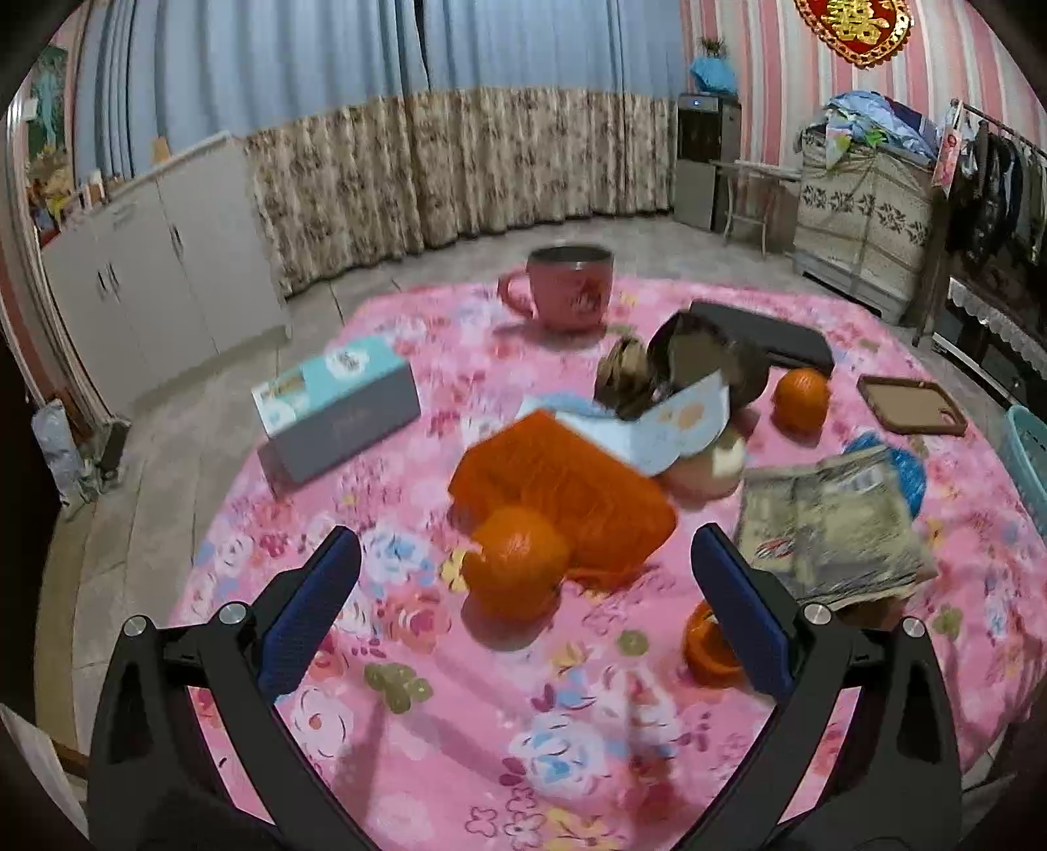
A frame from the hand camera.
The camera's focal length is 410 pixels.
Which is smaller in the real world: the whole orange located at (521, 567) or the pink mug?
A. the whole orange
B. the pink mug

A

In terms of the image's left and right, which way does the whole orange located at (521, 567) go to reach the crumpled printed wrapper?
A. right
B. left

A

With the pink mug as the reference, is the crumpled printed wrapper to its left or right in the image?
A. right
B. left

A

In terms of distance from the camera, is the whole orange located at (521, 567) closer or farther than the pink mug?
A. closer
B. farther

A

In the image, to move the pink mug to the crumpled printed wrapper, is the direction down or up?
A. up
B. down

B

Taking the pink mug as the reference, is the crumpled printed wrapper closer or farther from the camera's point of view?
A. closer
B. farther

A

